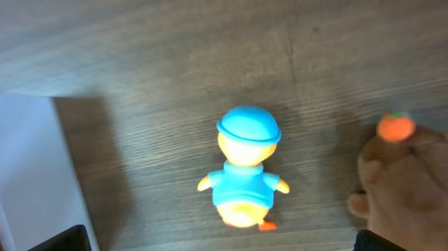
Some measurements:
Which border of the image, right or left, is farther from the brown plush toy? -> left
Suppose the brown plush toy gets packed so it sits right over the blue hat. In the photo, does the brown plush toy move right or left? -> left
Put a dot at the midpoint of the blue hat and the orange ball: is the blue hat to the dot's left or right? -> left
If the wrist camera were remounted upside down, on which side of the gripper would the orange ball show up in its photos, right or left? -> left
